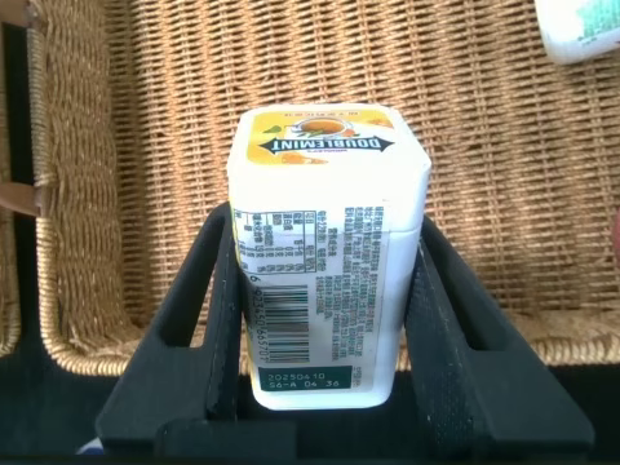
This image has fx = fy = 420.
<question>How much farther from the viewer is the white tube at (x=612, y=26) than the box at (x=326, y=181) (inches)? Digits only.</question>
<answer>4.1</answer>
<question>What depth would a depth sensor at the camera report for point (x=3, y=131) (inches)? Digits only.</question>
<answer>11.9</answer>
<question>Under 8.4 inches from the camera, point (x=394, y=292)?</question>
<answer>Yes.</answer>
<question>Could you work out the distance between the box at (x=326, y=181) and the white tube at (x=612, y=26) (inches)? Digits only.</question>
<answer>7.2</answer>
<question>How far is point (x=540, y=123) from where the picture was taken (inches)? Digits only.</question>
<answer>9.2</answer>
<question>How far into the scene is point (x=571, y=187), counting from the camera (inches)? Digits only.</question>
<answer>9.1</answer>
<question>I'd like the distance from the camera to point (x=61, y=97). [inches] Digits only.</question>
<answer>9.3</answer>
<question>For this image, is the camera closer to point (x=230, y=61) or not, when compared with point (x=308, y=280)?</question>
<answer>No.</answer>
